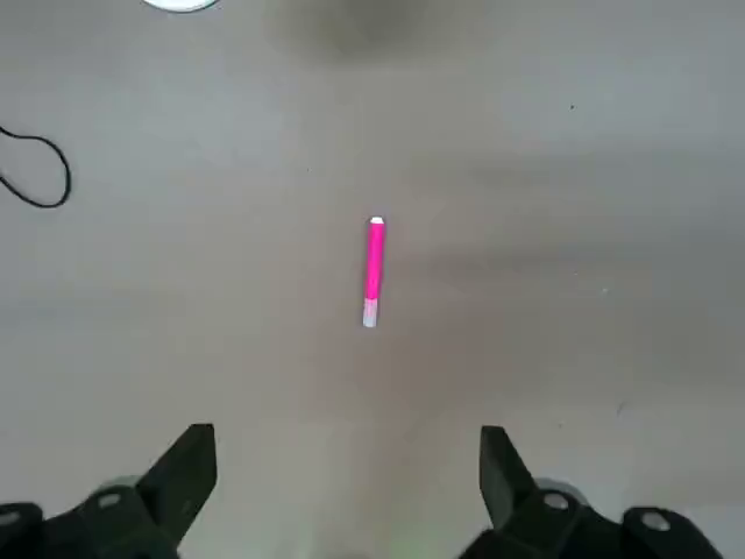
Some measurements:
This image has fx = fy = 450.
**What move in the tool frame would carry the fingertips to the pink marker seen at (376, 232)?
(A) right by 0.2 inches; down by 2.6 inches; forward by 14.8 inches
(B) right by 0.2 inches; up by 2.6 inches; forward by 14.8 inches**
(B)

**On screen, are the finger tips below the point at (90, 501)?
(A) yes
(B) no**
(B)

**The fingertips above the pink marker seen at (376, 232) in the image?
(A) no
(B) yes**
(A)

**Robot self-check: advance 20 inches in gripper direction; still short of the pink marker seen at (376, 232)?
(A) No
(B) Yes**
(A)

